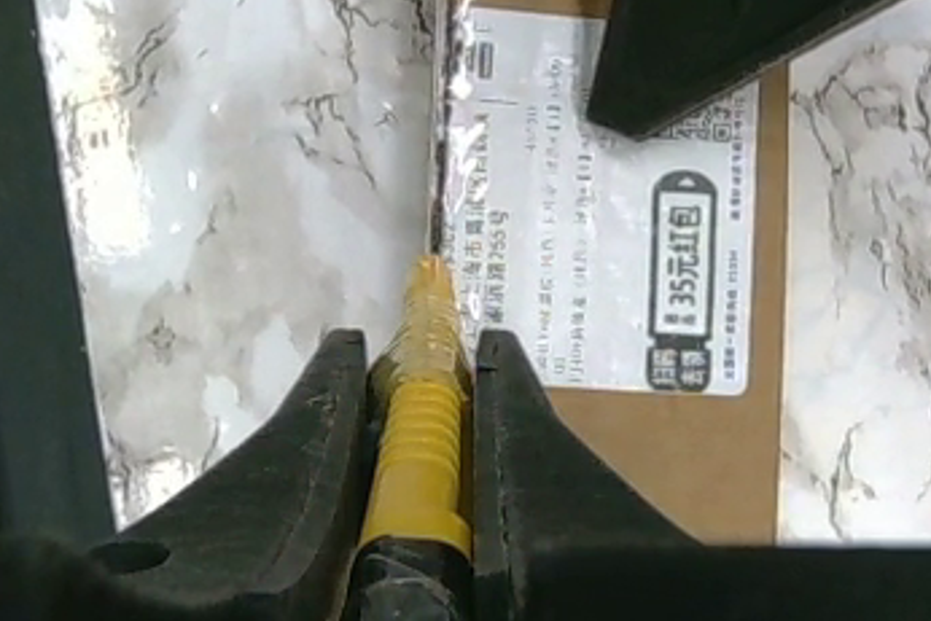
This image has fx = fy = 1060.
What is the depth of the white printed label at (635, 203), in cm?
21.8
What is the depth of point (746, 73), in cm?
19.0
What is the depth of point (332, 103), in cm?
28.2
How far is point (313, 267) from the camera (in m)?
0.28
